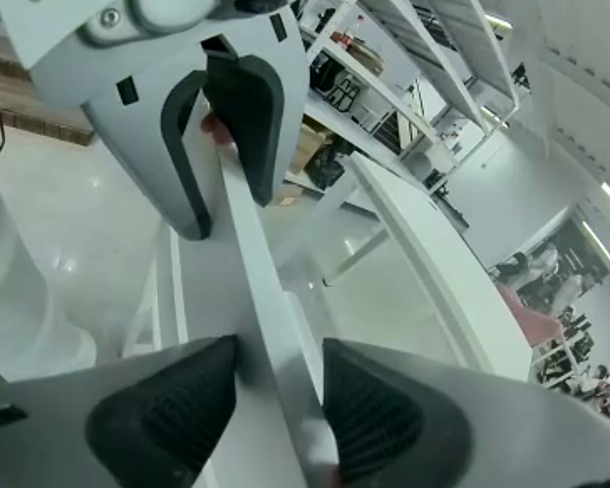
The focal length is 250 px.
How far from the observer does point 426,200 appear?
1.066 meters

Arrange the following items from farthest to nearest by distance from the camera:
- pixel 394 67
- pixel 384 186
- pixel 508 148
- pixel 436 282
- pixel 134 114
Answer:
pixel 508 148 → pixel 394 67 → pixel 384 186 → pixel 436 282 → pixel 134 114

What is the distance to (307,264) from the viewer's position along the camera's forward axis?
159.6 cm

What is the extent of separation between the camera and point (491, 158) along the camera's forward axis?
5.121 metres

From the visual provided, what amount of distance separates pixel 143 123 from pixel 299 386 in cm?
13.3

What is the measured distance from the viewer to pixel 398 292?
2.115 meters

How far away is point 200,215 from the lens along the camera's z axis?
4.95 inches

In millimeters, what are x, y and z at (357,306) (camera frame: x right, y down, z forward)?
(350, 411, 1658)

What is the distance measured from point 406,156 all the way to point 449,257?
2.419 metres

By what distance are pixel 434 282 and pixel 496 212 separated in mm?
6079

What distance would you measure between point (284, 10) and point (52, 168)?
1368mm

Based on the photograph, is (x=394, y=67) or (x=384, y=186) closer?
(x=384, y=186)

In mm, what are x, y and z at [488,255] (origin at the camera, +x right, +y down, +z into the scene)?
(4164, 352, 5167)

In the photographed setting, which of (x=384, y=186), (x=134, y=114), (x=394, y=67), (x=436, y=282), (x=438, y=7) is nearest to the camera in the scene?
(x=134, y=114)

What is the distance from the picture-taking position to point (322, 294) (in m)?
1.515

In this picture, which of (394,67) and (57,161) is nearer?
(57,161)

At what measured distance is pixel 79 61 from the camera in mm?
49

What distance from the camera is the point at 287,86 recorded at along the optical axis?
0.116 meters

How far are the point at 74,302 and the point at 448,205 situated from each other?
22.345ft

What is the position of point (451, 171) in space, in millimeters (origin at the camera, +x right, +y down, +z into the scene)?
(1526, -705, 2368)

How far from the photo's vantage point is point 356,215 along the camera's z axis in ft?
8.363

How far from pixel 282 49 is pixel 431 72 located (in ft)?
8.102
